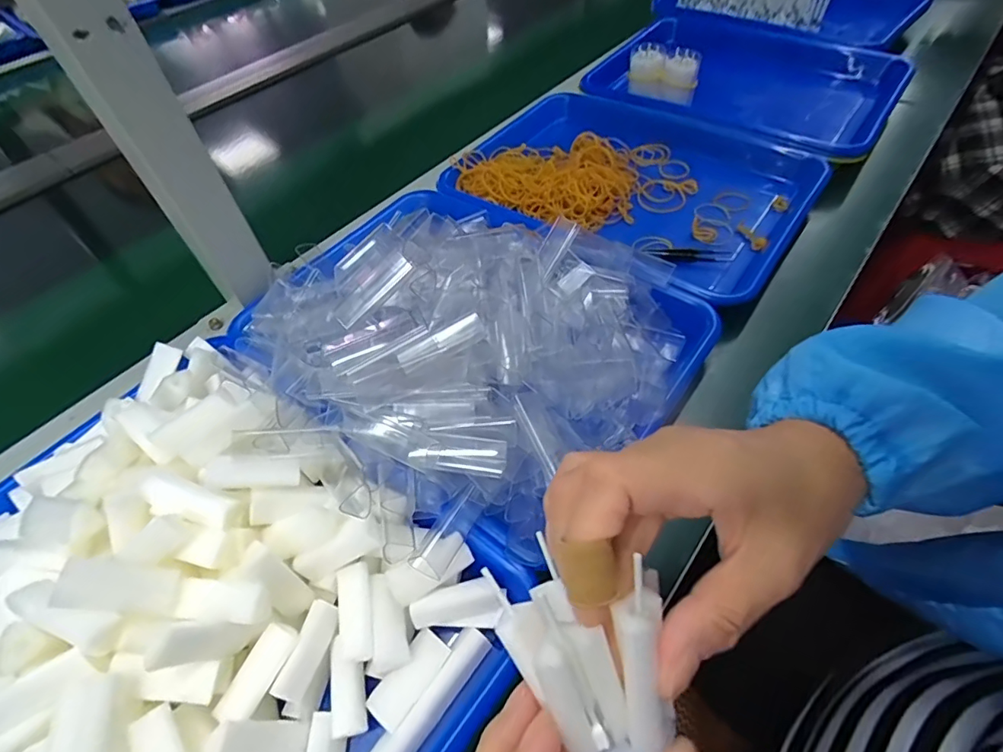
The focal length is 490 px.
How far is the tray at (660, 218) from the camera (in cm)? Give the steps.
Edges: (524, 110), (781, 260)
Real span ≈ 30.3 cm
Span in pixels = √((781 − 524)² + (260 − 110)²) = 298 px
Depth = focal length × real span ÷ span in pixels = 490 × 30.3 ÷ 298 = 49.8 cm
